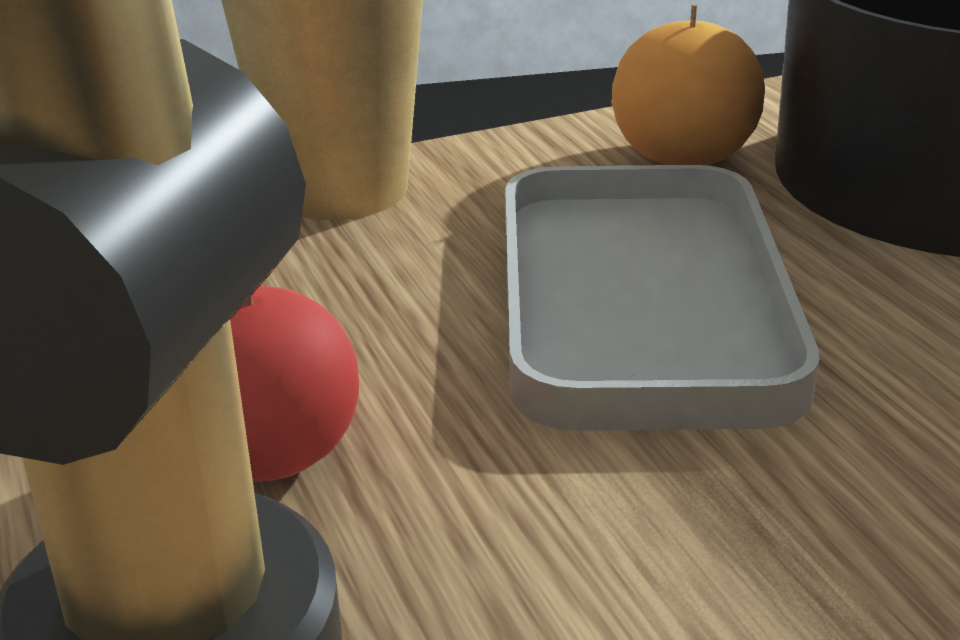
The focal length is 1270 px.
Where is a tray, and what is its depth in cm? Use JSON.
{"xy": [651, 302], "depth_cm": 49.4}
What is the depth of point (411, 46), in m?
0.540
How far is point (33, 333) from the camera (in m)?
0.238
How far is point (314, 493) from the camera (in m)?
0.403
